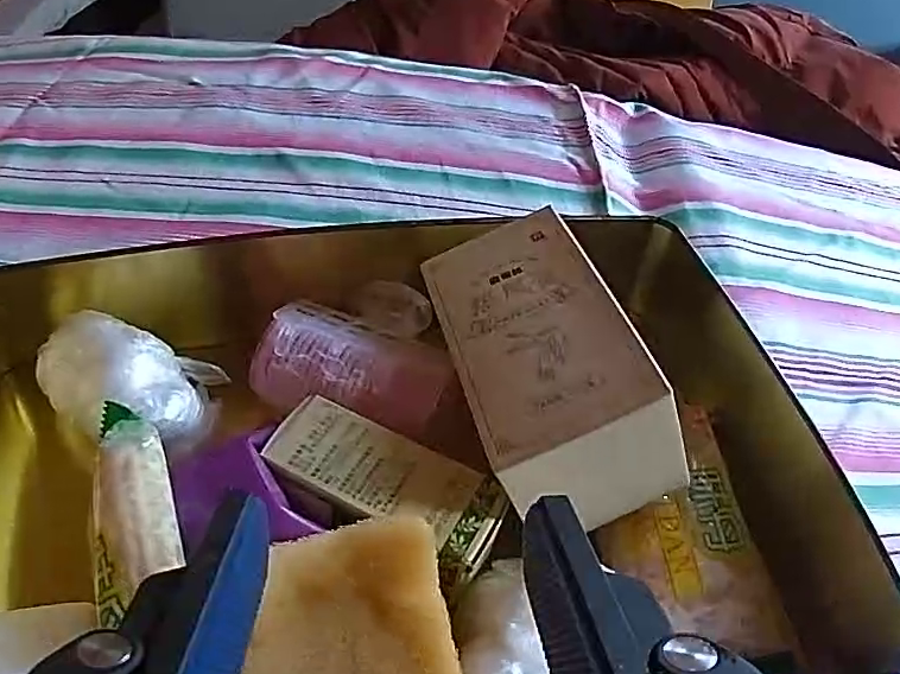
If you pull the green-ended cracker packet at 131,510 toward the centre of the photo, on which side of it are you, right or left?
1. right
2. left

1

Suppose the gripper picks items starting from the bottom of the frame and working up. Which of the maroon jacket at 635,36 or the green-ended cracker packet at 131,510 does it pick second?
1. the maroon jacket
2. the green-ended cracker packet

1

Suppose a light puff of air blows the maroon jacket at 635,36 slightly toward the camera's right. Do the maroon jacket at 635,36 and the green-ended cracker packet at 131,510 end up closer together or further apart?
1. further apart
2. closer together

1

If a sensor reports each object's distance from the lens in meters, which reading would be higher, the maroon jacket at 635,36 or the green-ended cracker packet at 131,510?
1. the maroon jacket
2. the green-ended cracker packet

1

